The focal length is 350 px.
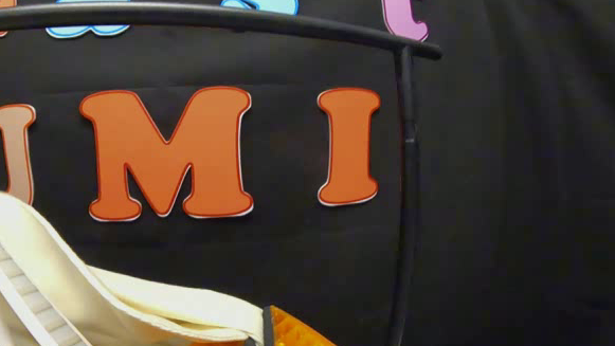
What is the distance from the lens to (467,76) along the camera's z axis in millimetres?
911

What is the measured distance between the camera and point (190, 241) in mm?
672

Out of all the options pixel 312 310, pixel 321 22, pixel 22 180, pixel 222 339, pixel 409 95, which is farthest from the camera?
pixel 312 310

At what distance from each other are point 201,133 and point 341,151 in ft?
1.014

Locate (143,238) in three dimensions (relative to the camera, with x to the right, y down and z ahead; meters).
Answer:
(-0.343, 0.164, 0.642)

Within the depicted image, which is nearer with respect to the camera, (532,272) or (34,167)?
(34,167)

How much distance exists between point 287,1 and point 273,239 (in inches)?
25.12

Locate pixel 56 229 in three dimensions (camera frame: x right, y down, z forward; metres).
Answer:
(-0.541, 0.150, 0.579)

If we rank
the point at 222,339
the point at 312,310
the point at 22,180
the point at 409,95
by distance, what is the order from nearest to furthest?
the point at 222,339 → the point at 409,95 → the point at 22,180 → the point at 312,310

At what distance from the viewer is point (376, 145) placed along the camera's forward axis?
31.11 inches

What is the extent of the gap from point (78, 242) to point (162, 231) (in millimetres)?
200

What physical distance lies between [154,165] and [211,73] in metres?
0.252

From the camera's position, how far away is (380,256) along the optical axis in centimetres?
81.8

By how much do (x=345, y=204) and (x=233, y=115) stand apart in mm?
338

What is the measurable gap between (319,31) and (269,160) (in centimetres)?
49.1

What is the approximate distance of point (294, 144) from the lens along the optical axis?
0.728m

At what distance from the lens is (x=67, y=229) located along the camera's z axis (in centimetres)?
58.7

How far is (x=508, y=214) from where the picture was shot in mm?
965

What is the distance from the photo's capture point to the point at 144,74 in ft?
2.027

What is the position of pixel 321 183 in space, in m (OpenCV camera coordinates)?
(0.031, 0.027, 0.746)

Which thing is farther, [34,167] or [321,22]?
[34,167]

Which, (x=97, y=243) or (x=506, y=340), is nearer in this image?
(x=97, y=243)

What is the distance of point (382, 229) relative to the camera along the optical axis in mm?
814
